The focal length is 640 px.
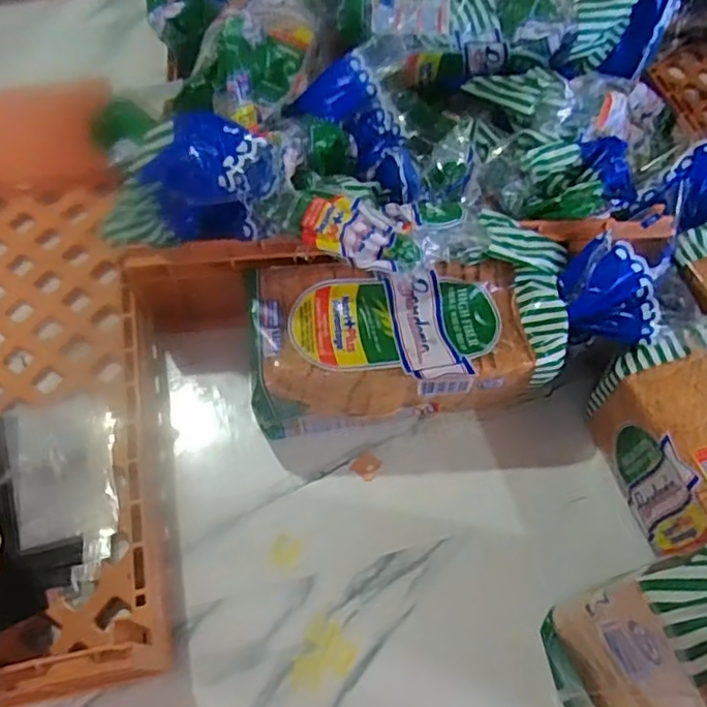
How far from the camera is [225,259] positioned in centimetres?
55.7

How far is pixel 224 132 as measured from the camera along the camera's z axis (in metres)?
0.47

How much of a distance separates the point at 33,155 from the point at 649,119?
0.69 meters

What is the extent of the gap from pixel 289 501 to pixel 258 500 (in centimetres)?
2.7

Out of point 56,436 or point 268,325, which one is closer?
point 268,325

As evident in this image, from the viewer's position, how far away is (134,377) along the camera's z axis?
555 millimetres

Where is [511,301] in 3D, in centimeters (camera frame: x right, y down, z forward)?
(13.4, -4.4, 54.4)

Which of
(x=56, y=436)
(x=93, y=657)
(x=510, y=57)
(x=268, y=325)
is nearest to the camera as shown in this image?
(x=93, y=657)

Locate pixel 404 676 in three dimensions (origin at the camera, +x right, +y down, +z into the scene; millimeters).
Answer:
(41, 256, 506)

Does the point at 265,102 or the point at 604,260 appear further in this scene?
the point at 265,102

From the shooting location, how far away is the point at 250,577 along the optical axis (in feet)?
1.75

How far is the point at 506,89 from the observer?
62.2cm

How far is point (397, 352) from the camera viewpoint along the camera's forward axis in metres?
0.52

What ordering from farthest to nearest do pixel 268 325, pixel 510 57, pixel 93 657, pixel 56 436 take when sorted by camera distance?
pixel 510 57
pixel 56 436
pixel 268 325
pixel 93 657

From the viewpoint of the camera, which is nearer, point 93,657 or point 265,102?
point 93,657

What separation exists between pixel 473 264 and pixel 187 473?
1.036ft

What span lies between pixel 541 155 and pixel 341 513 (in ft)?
1.20

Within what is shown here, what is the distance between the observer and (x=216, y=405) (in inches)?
23.82

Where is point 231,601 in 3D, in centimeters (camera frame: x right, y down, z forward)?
(-10.1, 20.4, 52.5)

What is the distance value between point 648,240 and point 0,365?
62.2 centimetres

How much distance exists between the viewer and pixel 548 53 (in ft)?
2.16

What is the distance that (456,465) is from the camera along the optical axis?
0.59m

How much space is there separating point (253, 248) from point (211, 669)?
34.5 cm
